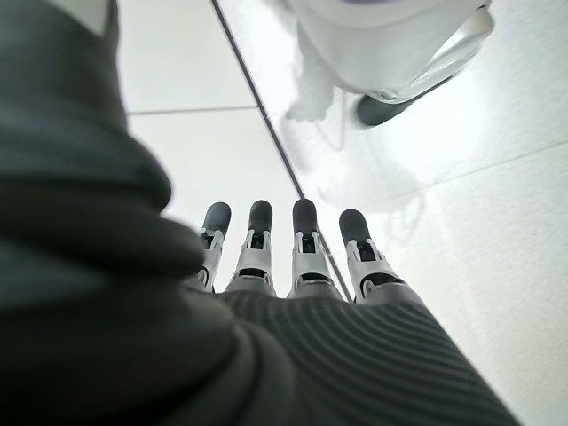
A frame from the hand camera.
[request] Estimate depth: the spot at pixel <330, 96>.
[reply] 56.5 cm
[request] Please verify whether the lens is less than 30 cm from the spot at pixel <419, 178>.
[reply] nope
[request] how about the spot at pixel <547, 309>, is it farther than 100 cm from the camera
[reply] nope
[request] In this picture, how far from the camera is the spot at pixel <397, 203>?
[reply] 59.2 cm
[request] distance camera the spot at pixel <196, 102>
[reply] 37.0 cm
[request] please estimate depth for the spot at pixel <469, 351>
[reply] 62.5 cm
